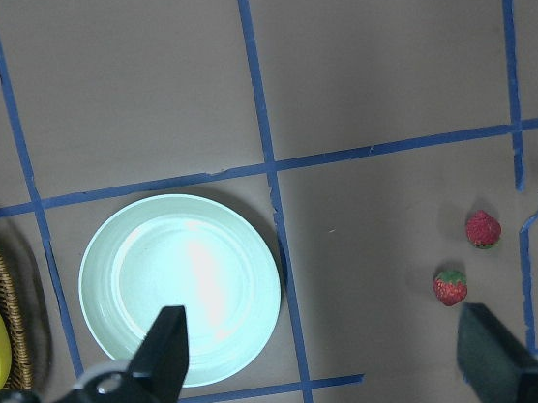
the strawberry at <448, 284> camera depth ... 43.6 cm
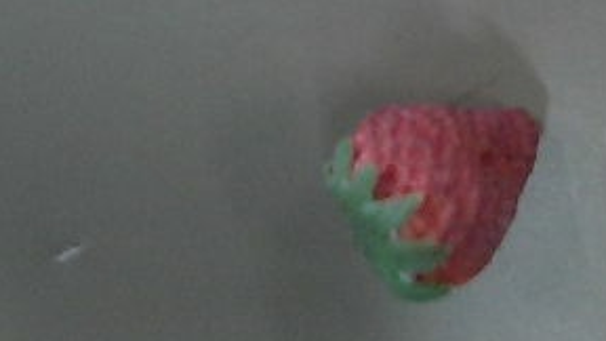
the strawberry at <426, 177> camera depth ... 15.1 cm
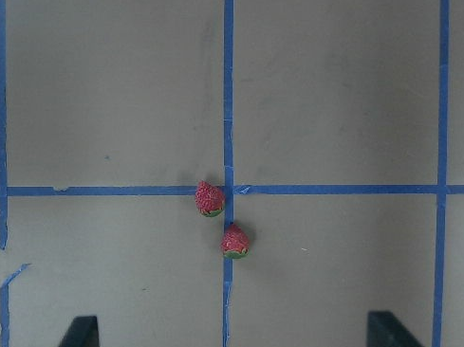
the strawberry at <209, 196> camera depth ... 44.9 cm
